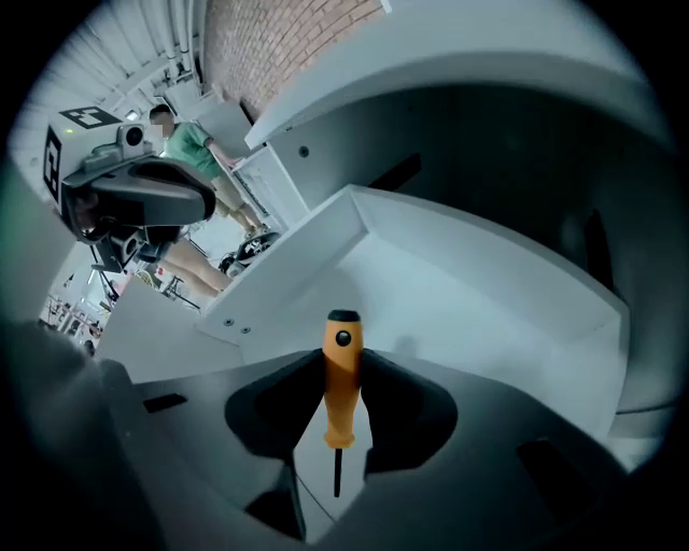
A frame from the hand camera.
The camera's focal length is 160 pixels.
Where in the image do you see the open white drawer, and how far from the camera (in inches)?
(462, 290), 6 inches
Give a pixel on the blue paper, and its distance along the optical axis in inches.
I can't see the blue paper here.
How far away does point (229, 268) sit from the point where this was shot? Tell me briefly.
From the lens, point (229, 268) is about 47 inches away.
